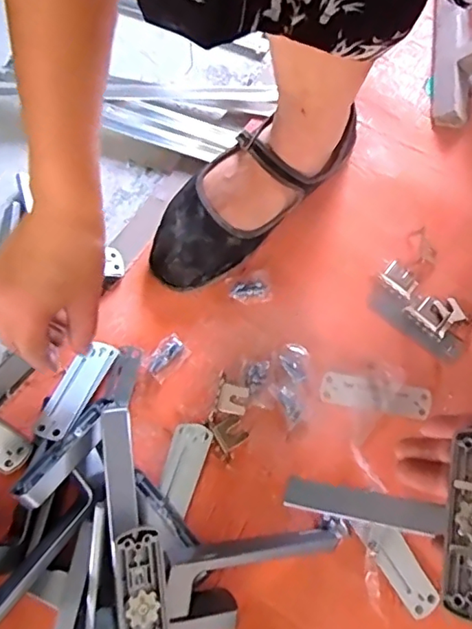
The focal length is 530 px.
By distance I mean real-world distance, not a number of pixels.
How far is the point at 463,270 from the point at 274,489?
0.276 metres

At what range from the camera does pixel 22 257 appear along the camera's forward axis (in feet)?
1.207

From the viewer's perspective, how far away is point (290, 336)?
19.31 inches

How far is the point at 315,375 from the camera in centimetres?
47.5

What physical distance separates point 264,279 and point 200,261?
0.211 feet

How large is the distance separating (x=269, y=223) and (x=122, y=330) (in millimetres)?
168

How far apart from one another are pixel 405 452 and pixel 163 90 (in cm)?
47.9

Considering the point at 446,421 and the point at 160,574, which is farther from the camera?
the point at 160,574

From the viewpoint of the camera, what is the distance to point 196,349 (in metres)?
0.489

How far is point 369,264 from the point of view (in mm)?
514

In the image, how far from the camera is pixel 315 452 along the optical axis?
0.454 metres

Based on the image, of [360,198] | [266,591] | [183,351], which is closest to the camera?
[266,591]

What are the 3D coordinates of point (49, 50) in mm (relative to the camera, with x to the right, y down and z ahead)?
(-108, -153, 310)

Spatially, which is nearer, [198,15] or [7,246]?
[198,15]

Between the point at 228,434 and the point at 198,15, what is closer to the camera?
the point at 198,15

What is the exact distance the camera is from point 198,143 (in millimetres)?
603

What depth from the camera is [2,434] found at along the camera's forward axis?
447 millimetres

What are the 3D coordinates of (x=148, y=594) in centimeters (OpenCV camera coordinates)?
(-5.7, 18.3, 35.8)

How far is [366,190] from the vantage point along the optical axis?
1.783ft

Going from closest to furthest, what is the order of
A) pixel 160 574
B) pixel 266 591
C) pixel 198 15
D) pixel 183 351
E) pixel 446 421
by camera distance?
1. pixel 198 15
2. pixel 446 421
3. pixel 160 574
4. pixel 266 591
5. pixel 183 351

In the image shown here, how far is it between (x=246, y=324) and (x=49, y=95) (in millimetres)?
255

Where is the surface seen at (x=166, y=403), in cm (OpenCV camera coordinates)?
(-6.1, 7.8, 47.6)
